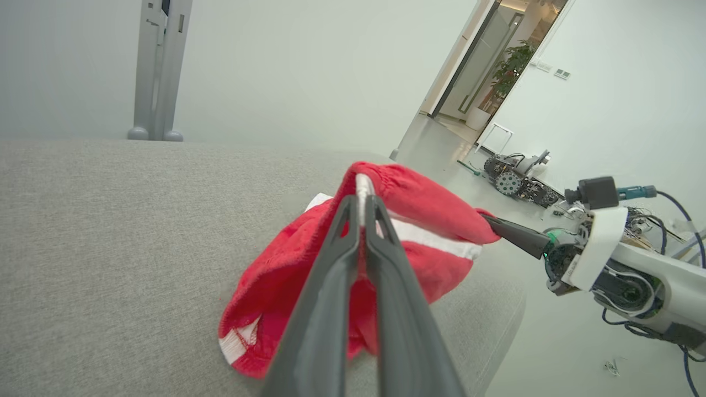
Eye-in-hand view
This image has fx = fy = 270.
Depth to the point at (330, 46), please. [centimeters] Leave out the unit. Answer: 76.2
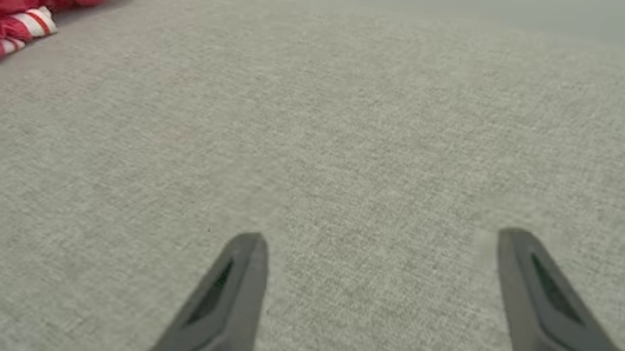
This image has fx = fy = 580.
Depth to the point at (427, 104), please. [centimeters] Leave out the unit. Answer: 23.1
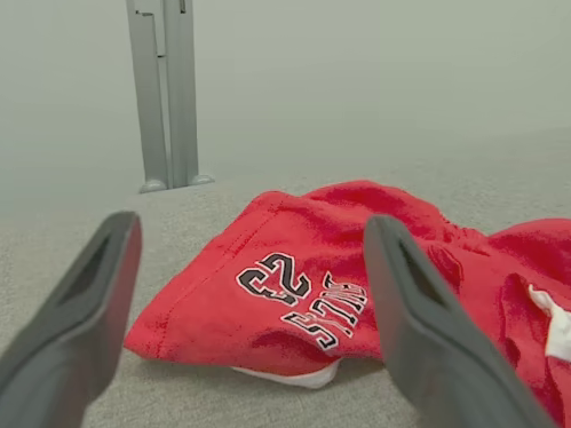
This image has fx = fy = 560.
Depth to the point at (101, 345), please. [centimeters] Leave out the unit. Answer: 8.2
